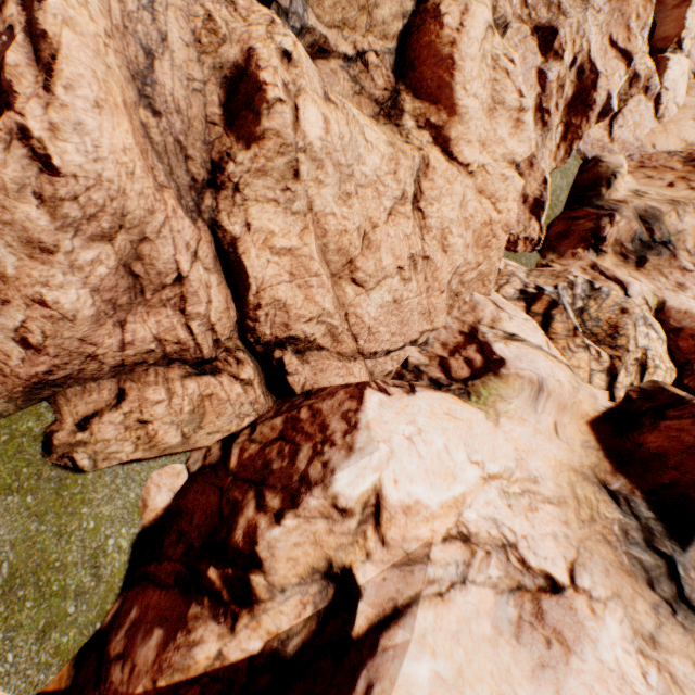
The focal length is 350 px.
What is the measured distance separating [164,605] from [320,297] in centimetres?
483

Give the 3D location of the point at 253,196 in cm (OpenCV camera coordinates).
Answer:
(-148, -239, 549)

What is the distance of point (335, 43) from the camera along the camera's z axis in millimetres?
6016

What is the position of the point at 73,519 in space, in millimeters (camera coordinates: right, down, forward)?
(-3896, 2446, 4938)

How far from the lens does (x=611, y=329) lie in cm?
809

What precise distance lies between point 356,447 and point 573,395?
5.19 m

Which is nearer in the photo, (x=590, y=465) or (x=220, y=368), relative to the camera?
(x=220, y=368)

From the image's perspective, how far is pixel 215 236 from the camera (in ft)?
18.3

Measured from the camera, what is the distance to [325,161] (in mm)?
5590

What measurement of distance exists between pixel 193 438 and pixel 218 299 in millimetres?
2299

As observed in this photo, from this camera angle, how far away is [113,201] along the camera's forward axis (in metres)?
4.14

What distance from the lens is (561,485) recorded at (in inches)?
238

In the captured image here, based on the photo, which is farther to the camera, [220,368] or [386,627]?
[220,368]

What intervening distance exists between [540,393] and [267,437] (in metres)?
5.01

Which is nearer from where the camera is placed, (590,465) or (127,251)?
(127,251)

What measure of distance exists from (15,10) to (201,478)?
5955 mm

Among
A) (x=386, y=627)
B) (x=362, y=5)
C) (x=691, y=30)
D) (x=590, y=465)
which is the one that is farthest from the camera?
(x=691, y=30)

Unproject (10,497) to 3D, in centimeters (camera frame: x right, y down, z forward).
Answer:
(-468, 209, 482)

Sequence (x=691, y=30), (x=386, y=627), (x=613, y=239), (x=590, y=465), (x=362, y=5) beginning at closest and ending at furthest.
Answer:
(x=386, y=627) < (x=362, y=5) < (x=590, y=465) < (x=613, y=239) < (x=691, y=30)

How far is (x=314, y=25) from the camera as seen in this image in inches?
225

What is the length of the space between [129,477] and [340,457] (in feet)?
11.3

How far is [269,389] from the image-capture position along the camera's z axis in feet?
21.8

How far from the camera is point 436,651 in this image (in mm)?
3697
